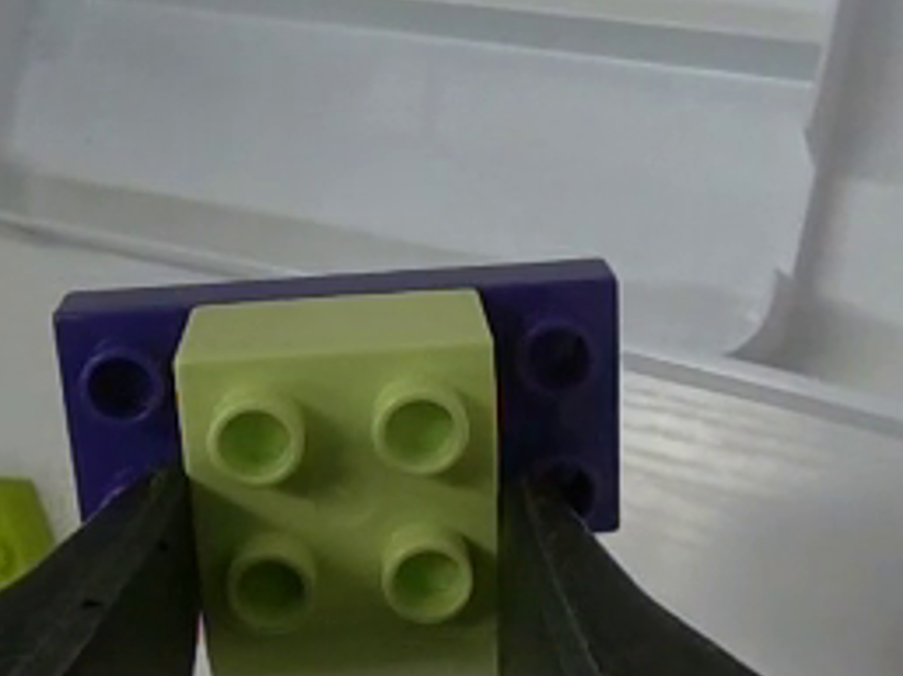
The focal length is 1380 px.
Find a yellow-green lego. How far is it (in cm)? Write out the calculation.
Position in the image: (337, 422)
Edges: (194, 506), (498, 485)
Size in the image = sqrt((498 - 194)^2 + (506 - 485)^2) = 305 px
True size: about 3.1 cm
Distance = focal length * true size / size in the image = 1380 * 3.1 / 305 = 14.0 cm
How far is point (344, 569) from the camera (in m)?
0.141
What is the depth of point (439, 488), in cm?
13.8
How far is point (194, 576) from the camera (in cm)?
13.9
